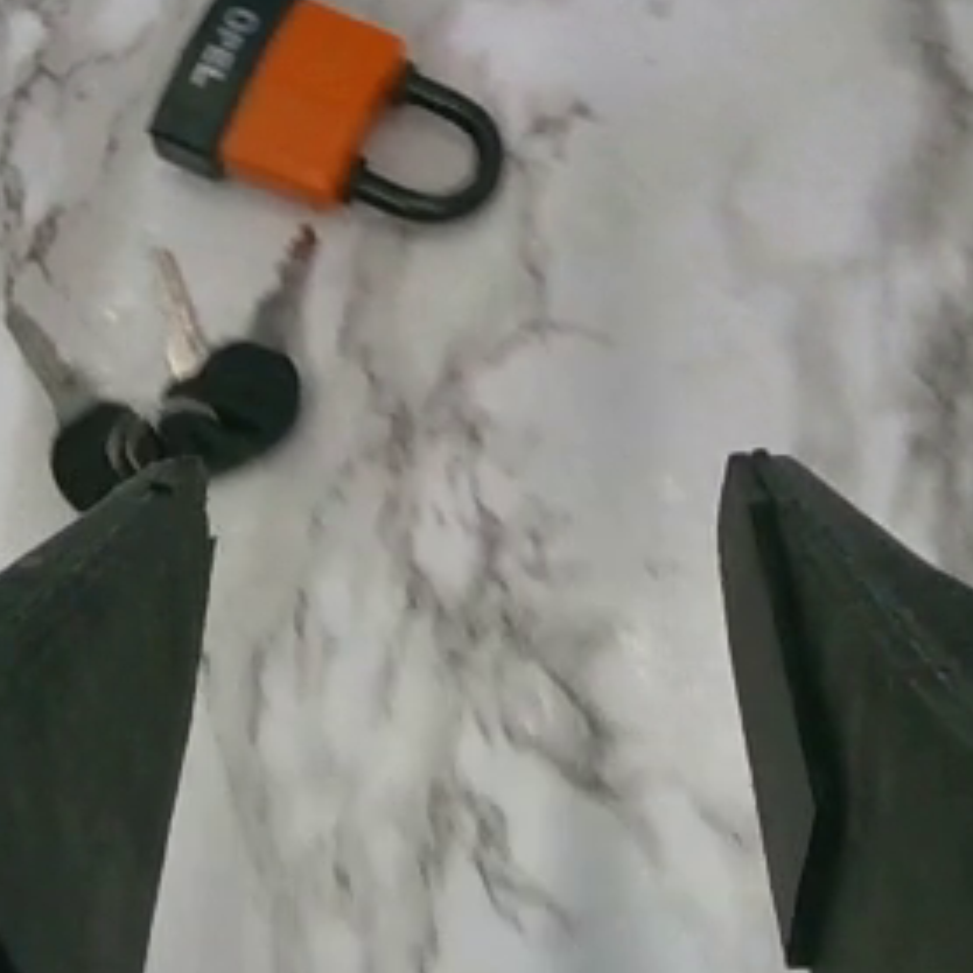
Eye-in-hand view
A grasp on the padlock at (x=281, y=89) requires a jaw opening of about 0.042 m.
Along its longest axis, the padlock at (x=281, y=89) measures 0.070 m.
